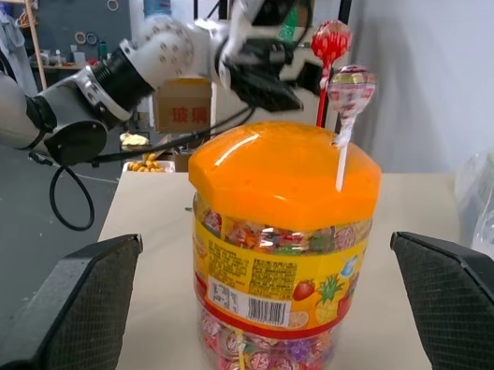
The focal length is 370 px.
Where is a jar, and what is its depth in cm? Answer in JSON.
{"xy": [282, 252], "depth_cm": 22.0}
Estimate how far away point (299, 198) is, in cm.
20.9
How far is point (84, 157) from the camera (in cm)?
39.1
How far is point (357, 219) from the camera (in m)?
0.228
